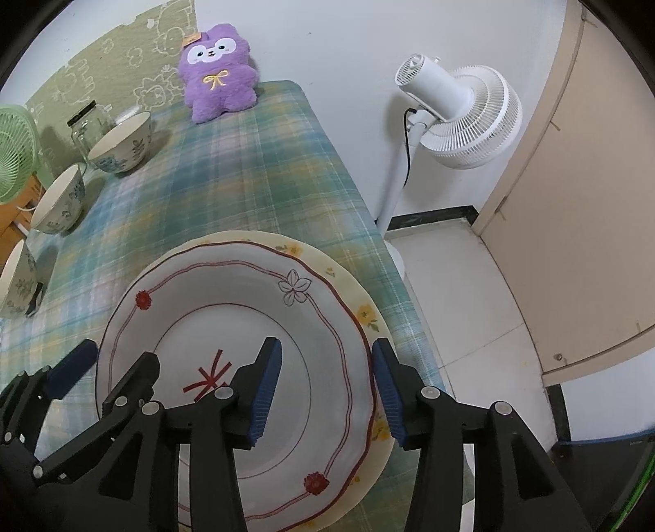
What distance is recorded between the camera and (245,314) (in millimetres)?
157

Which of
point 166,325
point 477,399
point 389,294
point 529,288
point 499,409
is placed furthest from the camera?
point 529,288

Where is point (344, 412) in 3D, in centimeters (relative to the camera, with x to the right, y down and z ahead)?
(0.9, 6.3, 10.9)

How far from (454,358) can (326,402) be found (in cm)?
94.0

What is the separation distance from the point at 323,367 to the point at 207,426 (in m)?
0.074

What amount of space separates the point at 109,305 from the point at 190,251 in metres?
0.144

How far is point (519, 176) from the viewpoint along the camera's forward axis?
74.3cm

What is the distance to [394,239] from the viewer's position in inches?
43.79

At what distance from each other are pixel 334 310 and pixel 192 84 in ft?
1.486

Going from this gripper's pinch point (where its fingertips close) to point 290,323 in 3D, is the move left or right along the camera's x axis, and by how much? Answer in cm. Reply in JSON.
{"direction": "left", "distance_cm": 2.2}

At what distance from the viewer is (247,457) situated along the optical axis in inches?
4.42

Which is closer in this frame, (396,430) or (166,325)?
(396,430)

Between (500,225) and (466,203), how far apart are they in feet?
0.688

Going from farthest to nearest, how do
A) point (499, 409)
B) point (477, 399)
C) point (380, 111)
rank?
point (477, 399), point (380, 111), point (499, 409)

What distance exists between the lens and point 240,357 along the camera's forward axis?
5.69 inches

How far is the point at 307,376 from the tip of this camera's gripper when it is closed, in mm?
21

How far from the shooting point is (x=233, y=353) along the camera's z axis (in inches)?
5.75

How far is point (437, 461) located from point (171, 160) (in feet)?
1.374

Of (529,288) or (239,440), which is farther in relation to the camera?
(529,288)

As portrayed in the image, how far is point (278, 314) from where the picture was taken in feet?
0.491

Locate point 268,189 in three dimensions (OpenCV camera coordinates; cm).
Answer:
(-6.0, -9.5, 24.8)

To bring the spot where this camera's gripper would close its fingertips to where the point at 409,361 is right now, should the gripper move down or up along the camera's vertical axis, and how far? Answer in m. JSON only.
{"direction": "down", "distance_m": 0.022}

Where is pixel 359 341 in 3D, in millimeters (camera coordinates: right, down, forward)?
(17, 30, 122)

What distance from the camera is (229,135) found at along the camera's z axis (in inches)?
12.18

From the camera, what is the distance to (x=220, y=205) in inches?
9.44

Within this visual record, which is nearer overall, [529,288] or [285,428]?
[285,428]

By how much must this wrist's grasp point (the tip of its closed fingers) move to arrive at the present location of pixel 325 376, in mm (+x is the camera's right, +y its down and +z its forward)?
(-1, 13, -5)
